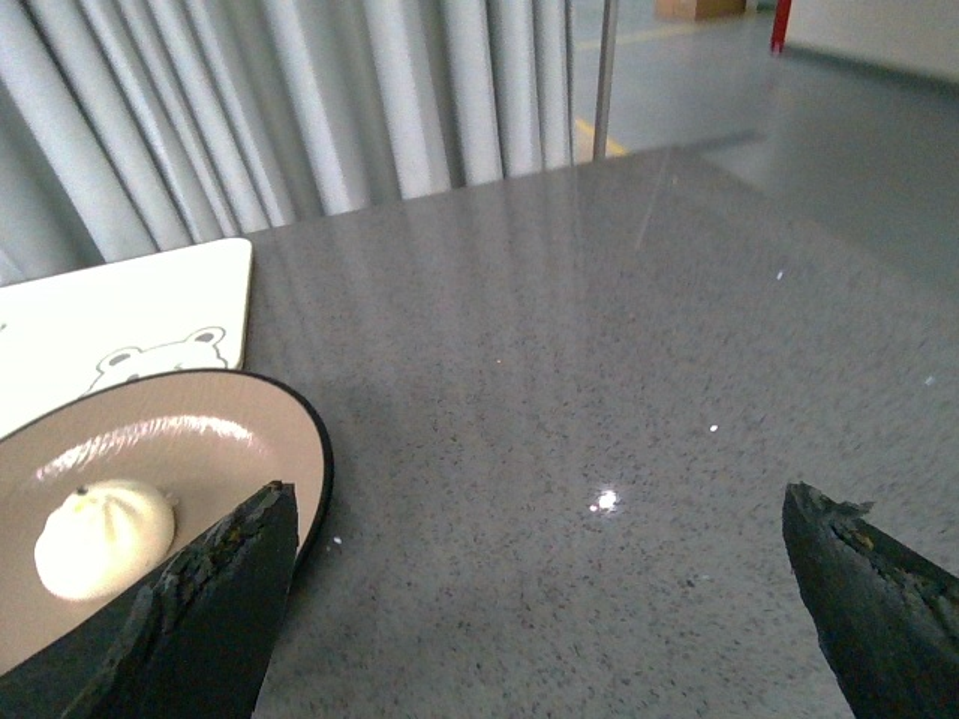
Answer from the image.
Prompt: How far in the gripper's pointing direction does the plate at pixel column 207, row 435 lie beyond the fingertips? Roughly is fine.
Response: About 0.20 meters.

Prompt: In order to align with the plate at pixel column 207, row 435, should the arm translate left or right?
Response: Left.

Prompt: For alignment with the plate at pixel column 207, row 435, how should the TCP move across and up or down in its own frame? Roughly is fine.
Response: Left: 0.17 meters, down: 0.14 meters.

